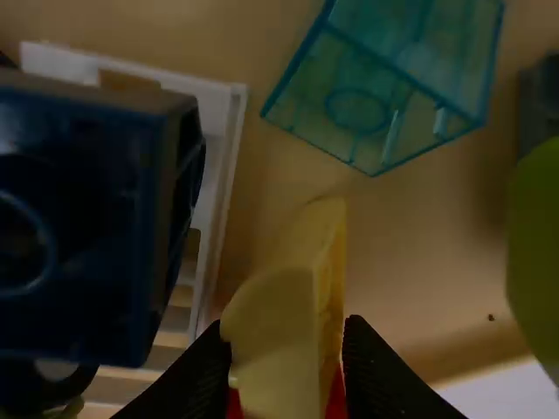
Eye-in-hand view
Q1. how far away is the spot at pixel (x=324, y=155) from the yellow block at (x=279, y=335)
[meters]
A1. They're about 0.044 m apart.

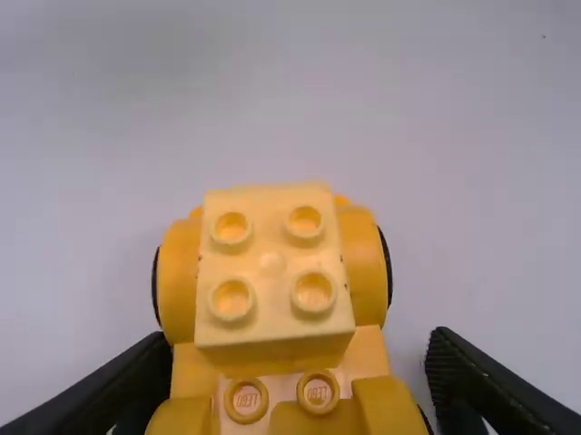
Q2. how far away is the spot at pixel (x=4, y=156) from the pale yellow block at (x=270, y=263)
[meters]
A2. They're about 0.140 m apart.

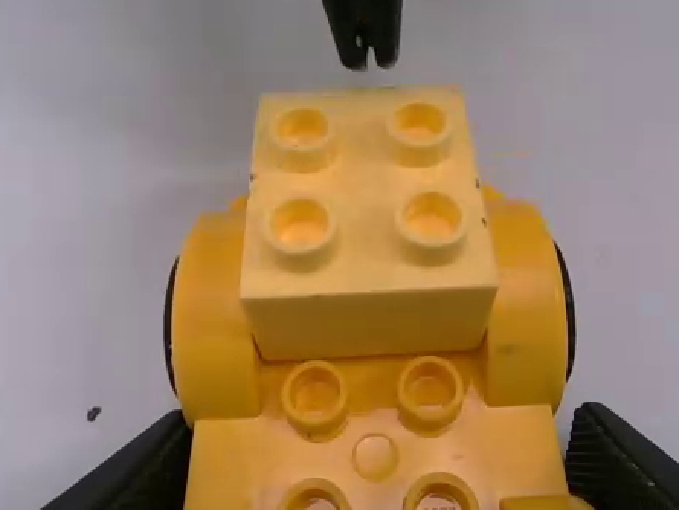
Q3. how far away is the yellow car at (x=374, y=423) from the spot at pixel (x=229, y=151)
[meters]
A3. They're about 0.079 m apart.

